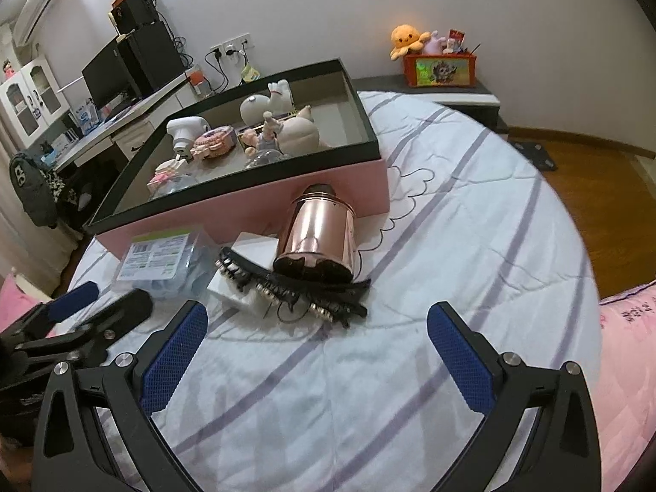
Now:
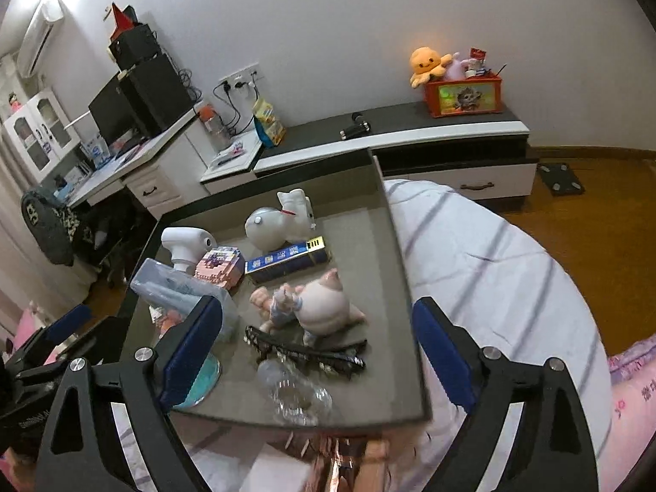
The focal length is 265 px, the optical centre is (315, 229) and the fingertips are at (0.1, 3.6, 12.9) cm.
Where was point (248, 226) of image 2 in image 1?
[244, 104]
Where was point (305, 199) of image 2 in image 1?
[288, 87]
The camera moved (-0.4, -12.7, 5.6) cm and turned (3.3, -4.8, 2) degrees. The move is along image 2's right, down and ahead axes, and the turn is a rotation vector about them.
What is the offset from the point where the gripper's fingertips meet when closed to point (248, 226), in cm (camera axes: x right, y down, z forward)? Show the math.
Same point in image 1: (244, 104)
Lens distortion: too large to triangulate
Depth by eye ≈ 24.8 cm
Right of the camera = (x - centre x) * depth / focal length = (248 - 315) * 24.8 / 265 = -6.3 cm
Down from the camera = (y - centre y) * depth / focal length = (226 - 229) * 24.8 / 265 = -0.3 cm
From the fingertips = (right, down, depth) - fingertips = (-6.3, -0.3, 24.8) - (0.1, 3.6, 12.9) = (-6.4, -3.9, 11.9) cm
Between the fingers? no
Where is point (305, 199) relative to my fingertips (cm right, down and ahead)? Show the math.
Same point in image 1: (288, 87)
Lens distortion: too large to triangulate
Depth by eye ≈ 24.4 cm
Right of the camera = (x - centre x) * depth / focal length = (305 - 315) * 24.4 / 265 = -0.9 cm
Down from the camera = (y - centre y) * depth / focal length = (199 - 229) * 24.4 / 265 = -2.8 cm
From the fingertips = (right, down, depth) - fingertips = (-0.9, -2.8, 24.4) - (0.1, 3.6, 12.9) = (-1.0, -6.4, 11.5) cm
Between the fingers? no
